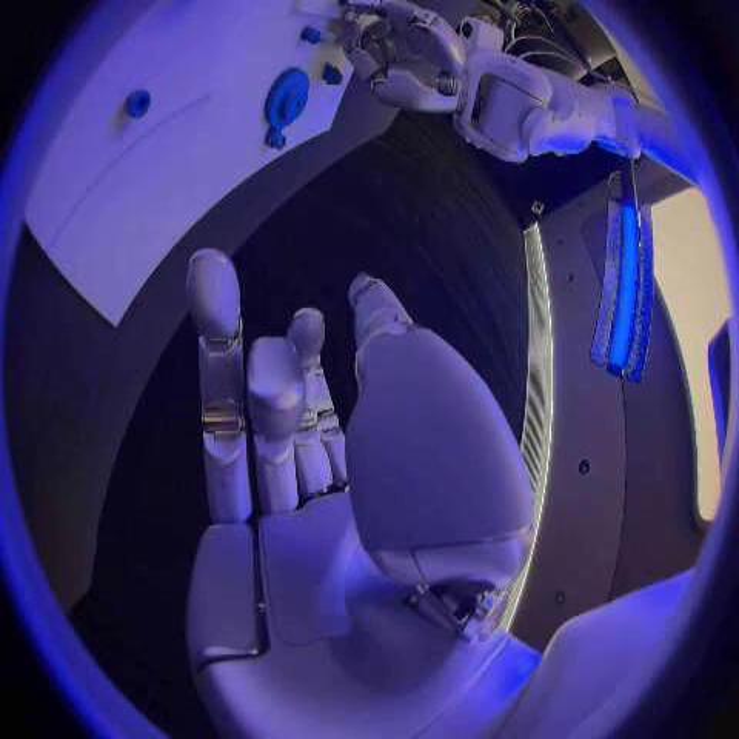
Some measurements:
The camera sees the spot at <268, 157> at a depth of 19.9 centimeters.
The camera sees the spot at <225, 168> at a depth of 14.9 centimeters.
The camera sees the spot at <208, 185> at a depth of 14.2 centimeters.
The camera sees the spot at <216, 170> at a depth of 13.8 centimeters.
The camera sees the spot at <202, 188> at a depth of 13.7 centimeters.
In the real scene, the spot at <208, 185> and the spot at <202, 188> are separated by 0.8 centimeters, point to point.
